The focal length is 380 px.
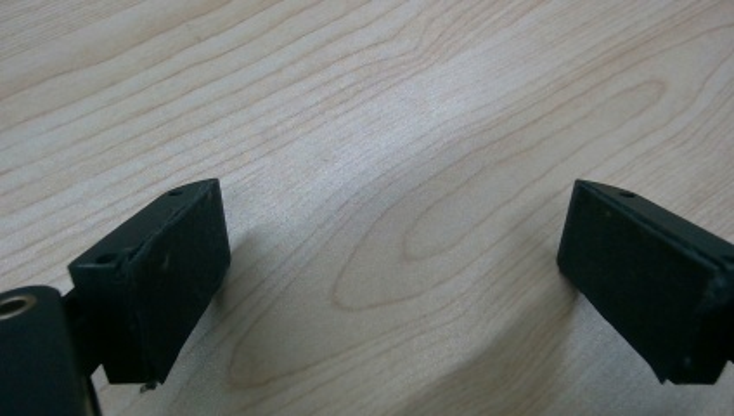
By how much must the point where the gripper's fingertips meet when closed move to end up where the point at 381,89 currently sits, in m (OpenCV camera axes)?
(-0.005, -0.044, 0.006)

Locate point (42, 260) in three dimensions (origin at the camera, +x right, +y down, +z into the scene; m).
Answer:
(-0.084, 0.014, 0.097)

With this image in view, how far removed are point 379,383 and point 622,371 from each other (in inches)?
2.23

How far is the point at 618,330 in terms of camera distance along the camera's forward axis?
0.073 metres

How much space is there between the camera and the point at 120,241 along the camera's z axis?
0.061 m

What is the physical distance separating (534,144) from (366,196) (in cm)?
5.3

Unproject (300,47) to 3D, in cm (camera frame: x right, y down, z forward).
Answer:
(-2.2, -5.4, 12.5)

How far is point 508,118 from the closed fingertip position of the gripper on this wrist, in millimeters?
47

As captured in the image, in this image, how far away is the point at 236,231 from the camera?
100 mm

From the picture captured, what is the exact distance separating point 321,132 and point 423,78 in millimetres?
38

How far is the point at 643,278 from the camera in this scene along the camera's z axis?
0.217ft

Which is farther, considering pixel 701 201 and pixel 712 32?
pixel 712 32

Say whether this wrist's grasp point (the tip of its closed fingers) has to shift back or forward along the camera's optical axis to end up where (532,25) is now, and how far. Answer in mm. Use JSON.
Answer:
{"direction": "forward", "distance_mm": 18}

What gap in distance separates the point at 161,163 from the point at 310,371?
0.236 feet

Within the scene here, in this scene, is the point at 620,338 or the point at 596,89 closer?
the point at 620,338

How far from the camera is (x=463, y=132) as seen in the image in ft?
0.368

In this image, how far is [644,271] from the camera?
0.066 m

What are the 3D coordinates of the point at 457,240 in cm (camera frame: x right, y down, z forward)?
(2.4, 0.9, 9.9)

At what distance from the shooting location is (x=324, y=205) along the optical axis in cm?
10.3

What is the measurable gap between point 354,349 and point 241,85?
87 millimetres

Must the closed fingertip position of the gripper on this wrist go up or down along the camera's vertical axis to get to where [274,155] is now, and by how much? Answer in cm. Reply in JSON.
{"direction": "up", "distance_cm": 2.2}

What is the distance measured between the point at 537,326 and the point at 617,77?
87 mm

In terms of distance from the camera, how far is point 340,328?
90 millimetres

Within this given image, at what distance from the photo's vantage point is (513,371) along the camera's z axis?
8.7 centimetres
